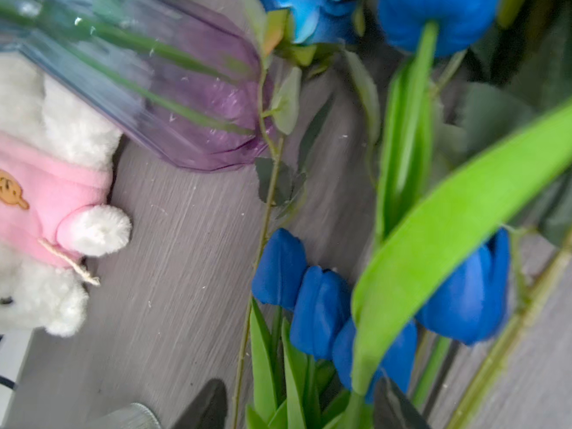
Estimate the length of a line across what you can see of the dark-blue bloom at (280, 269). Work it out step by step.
Physical size: about 3.8 cm
Opposite edges: (270, 303), (291, 234)
Size in the image = sqrt((291 - 270)^2 + (303 - 234)^2) = 72 px
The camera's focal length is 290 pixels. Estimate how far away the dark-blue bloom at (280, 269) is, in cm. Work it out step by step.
Distance from the camera = focal length * physical size / size in the image = 290 * 3.8 / 72 = 15.3 cm
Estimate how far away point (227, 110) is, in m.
0.167
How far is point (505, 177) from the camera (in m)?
0.070
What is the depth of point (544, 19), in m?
0.096
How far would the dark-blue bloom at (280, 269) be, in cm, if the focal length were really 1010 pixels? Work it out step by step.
Distance from the camera = focal length * physical size / size in the image = 1010 * 3.8 / 72 = 53.3 cm
